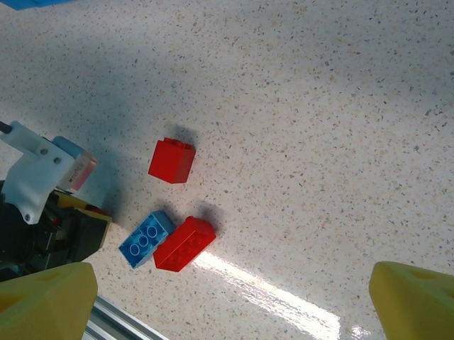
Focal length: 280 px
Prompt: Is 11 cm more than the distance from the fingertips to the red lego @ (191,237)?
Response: No

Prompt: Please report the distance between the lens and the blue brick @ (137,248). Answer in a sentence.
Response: The camera is separated from the blue brick @ (137,248) by 31.6 cm.

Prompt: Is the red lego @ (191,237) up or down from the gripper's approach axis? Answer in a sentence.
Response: To aim directly at the red lego @ (191,237), the end effector must shift, in its own frame, down.

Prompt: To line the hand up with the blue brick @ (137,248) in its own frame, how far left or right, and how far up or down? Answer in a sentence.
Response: To line the gripper up with the blue brick @ (137,248) in its own frame, it should move 10.5 cm left and 14.5 cm down.

